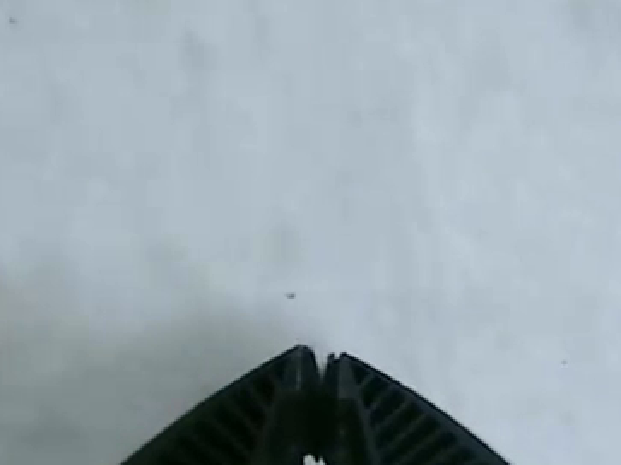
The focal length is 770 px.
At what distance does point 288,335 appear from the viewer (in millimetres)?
130

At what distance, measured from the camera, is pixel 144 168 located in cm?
12.9

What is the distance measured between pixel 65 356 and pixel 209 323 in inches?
0.91

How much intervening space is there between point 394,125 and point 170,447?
6.6 centimetres

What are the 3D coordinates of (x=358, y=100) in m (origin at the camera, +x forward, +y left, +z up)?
(0.135, -0.008, 0.023)

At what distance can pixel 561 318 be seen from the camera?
0.448 feet

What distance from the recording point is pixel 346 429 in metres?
0.112

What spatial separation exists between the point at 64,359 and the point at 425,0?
8.6 cm

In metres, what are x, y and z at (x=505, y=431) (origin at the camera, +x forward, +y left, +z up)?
(0.134, -0.034, -0.035)

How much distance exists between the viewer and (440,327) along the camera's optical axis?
134 mm

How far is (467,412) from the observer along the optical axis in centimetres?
13.3

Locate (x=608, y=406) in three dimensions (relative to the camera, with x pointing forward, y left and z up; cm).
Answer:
(13.6, -5.4, -3.1)

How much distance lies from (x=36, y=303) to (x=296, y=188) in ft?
0.150

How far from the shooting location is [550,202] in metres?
0.138

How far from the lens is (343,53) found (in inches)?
5.32

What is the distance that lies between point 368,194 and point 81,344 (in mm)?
53

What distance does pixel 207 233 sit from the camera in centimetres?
13.0

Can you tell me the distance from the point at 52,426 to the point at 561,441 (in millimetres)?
87
